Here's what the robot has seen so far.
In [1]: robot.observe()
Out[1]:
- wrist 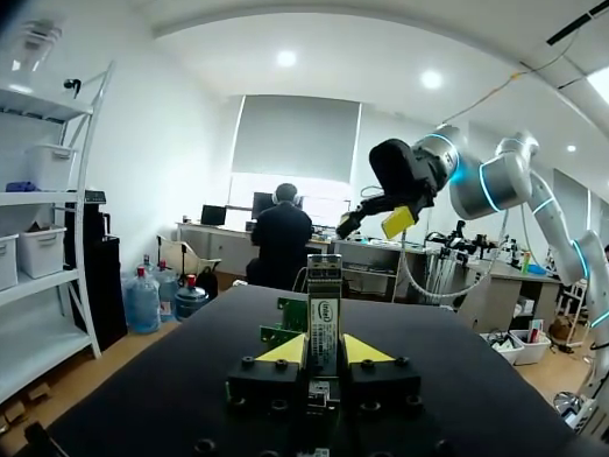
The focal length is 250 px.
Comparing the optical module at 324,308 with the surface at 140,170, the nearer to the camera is the optical module at 324,308.
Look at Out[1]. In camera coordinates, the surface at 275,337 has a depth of 187 millimeters.
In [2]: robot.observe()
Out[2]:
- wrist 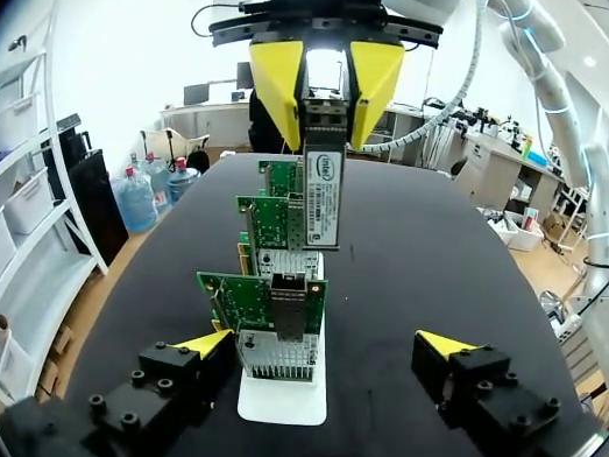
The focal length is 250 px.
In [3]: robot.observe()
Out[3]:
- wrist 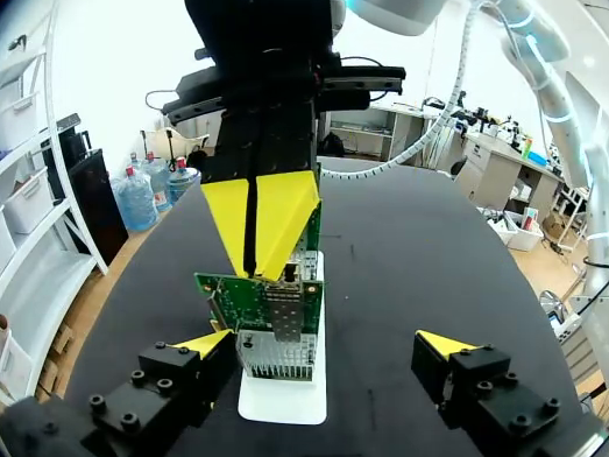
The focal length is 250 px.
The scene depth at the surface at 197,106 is 127 millimeters.
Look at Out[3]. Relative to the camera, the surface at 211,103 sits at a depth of 126 millimeters.
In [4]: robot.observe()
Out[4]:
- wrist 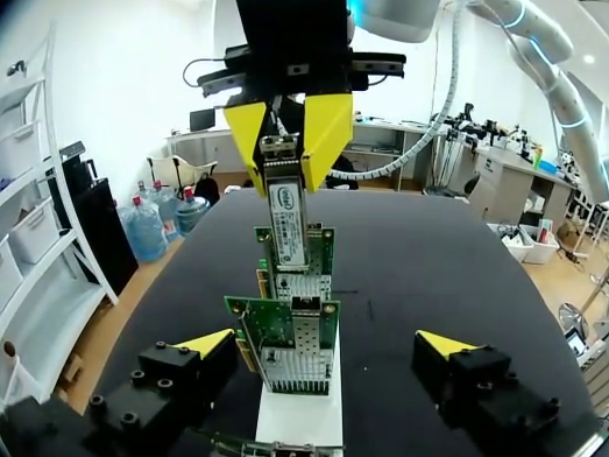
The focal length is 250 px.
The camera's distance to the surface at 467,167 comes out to 1826 millimeters.
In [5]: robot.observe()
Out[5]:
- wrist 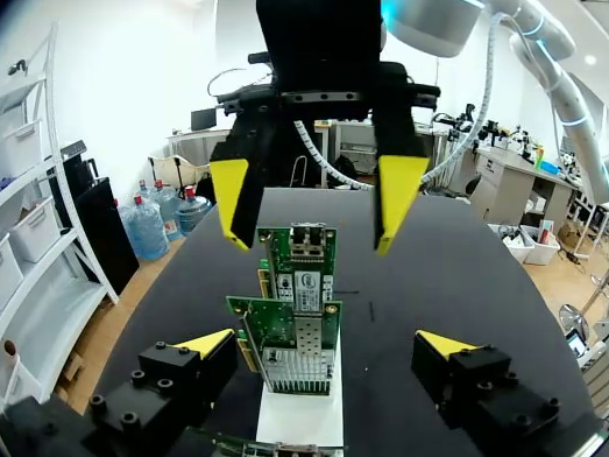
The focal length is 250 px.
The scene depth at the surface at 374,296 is 322 millimeters.
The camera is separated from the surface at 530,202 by 1467 millimeters.
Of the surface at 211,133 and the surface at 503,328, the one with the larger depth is the surface at 211,133.
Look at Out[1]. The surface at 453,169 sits 390 millimeters from the camera.
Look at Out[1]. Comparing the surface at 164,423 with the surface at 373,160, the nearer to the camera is the surface at 164,423.
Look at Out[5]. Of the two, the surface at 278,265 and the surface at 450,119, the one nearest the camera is the surface at 278,265.
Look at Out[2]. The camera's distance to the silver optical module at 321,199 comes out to 104 millimeters.
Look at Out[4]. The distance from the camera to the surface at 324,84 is 139 millimeters.
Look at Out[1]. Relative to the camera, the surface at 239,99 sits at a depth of 3158 millimeters.
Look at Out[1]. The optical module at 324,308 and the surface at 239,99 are 3737 millimeters apart.
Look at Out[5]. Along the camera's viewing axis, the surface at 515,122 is 2054 millimeters out.
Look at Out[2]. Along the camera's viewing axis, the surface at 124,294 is 264 millimeters out.
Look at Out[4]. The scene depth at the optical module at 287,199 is 116 millimeters.
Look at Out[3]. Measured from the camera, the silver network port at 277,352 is 152 millimeters away.
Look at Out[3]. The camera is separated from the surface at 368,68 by 109 millimeters.
